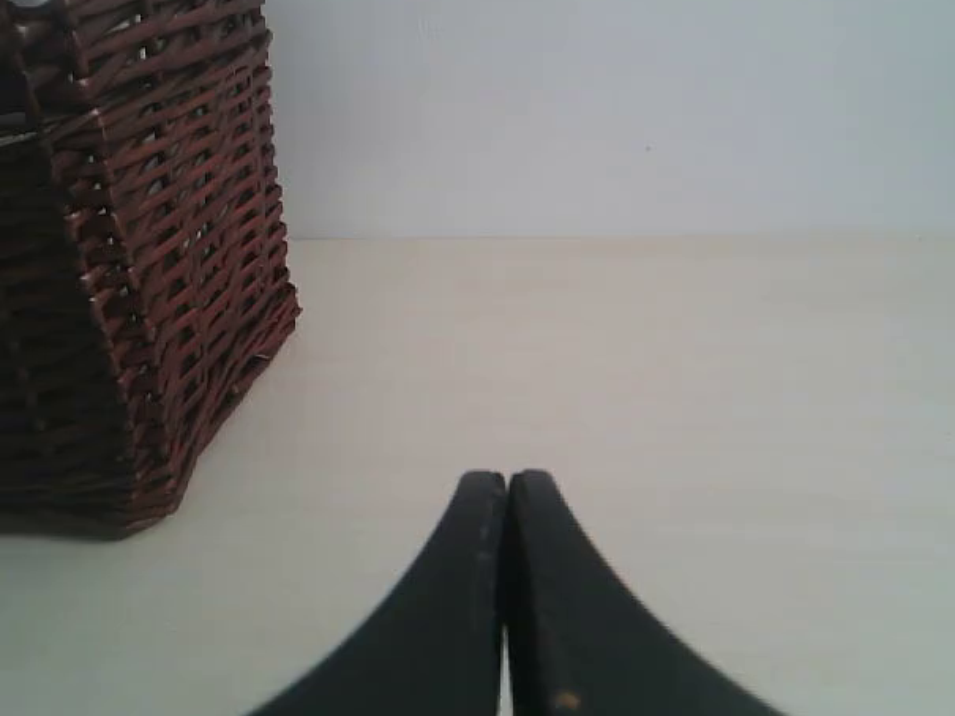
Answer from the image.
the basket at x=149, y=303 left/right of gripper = left
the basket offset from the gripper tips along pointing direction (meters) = 0.230
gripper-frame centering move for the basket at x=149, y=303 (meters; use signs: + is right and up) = -0.155, -0.047
